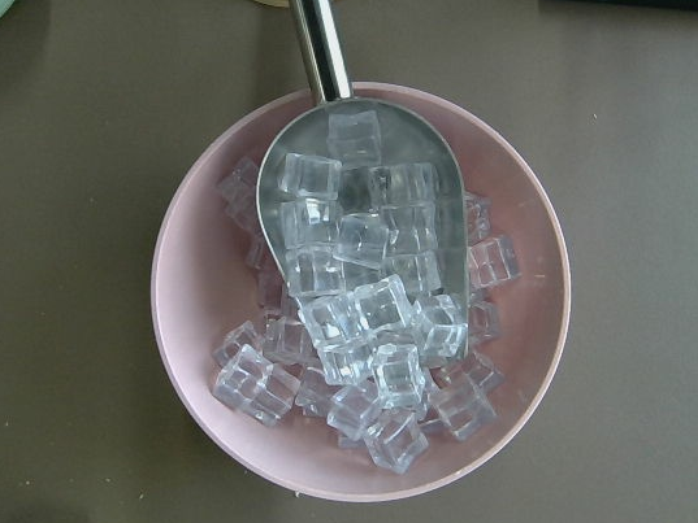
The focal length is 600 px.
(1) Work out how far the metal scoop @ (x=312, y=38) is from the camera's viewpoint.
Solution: 26.2 centimeters
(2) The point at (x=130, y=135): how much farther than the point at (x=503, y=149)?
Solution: 8.9 centimeters
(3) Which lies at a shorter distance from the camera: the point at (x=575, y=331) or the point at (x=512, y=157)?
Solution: the point at (x=512, y=157)
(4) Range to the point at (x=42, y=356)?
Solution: 37.4 centimeters
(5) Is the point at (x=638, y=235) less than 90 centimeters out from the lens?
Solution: yes
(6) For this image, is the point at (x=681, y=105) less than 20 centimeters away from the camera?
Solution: no
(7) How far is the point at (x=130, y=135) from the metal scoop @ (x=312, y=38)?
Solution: 17.4 centimeters
